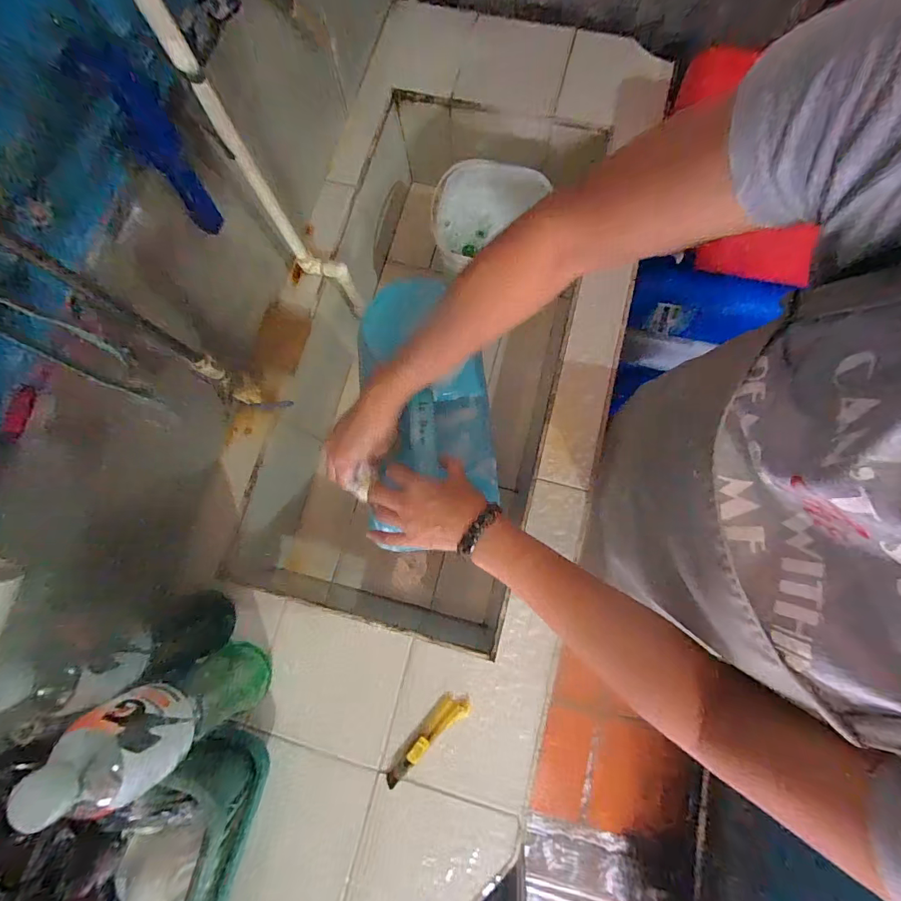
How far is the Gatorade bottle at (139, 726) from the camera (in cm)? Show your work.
Edges: (13, 830), (263, 648)
Actual size ≈ 34.3 cm
Apparent size = sqrt((263 - 13)^2 + (830 - 648)^2) = 309 px
Focal length ≈ 420 px
Distance = focal length * actual size / apparent size = 420 * 34.3 / 309 = 46.6 cm
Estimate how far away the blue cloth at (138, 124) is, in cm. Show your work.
Edges: (81, 38), (218, 233)
Actual size ≈ 25.1 cm
Apparent size = sqrt((218 - 81)^2 + (233 - 38)^2) = 238 px
Distance = focal length * actual size / apparent size = 420 * 25.1 / 238 = 44.3 cm
